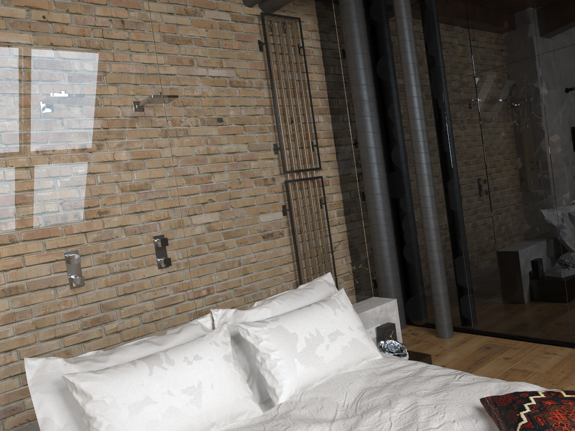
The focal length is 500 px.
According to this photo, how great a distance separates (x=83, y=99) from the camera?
2375 mm

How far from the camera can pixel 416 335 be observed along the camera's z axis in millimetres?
4124

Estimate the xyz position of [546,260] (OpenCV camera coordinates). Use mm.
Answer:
(1817, 318, 3499)

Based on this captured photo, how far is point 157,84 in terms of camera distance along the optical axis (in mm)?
2617

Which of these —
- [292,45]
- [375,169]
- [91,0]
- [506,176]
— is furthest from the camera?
[375,169]

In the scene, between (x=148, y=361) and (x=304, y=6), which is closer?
(x=148, y=361)

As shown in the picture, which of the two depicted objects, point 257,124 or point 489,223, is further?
point 489,223

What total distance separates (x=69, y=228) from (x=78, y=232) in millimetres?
45

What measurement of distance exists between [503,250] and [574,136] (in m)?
0.95

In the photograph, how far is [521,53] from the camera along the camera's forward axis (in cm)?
343

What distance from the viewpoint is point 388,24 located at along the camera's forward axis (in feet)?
13.9

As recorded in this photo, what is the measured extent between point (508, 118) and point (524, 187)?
0.50m

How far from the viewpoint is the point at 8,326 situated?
212 cm

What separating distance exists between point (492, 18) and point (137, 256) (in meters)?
2.93

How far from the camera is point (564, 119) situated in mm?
3282

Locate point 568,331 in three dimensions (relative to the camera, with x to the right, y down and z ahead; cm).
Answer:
(195, 81, 345)

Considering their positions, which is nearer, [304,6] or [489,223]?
[304,6]

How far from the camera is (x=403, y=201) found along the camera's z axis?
4.37m

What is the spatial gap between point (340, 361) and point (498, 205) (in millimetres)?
1982

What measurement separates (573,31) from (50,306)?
3417 millimetres

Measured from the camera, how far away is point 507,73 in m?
3.52

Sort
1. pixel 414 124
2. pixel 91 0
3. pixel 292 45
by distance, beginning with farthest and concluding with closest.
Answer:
pixel 414 124
pixel 292 45
pixel 91 0

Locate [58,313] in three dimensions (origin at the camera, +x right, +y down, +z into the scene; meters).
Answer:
(-1.03, 0.44, 2.25)
